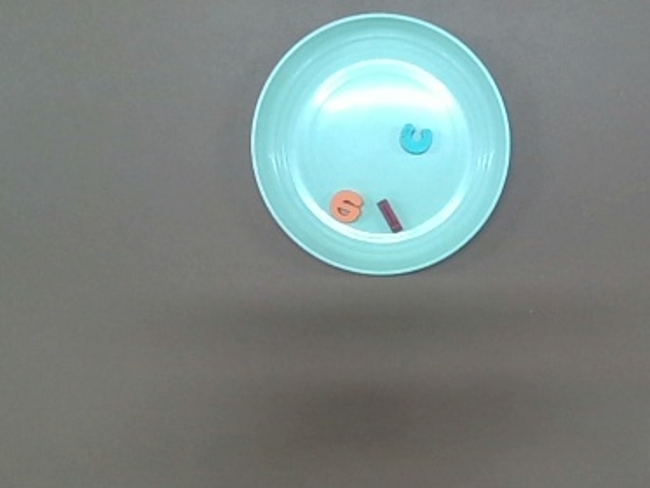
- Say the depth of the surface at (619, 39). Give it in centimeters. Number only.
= 50.7
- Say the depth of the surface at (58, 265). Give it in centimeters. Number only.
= 58.4
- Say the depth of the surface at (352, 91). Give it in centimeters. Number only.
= 53.2
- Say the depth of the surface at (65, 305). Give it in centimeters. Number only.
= 58.8
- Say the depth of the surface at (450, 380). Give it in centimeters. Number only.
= 55.6
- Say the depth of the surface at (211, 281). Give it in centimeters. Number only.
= 57.0
